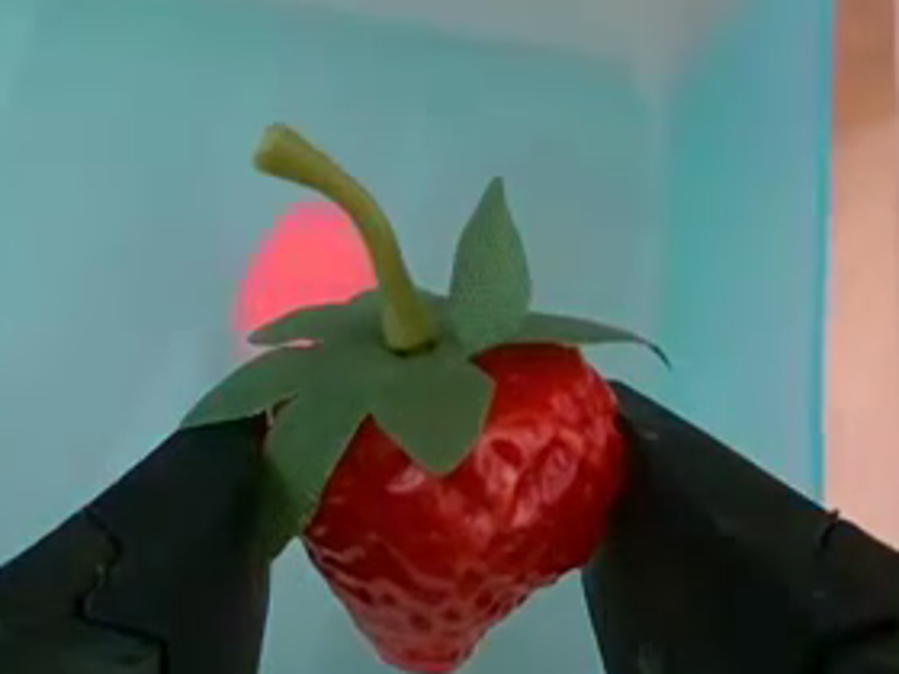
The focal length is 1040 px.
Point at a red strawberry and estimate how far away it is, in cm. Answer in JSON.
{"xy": [441, 431], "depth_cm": 8.4}
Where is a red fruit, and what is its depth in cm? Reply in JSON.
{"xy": [435, 547], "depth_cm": 8.3}
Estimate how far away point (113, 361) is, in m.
0.196
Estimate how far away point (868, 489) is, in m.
0.186
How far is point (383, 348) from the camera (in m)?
0.097
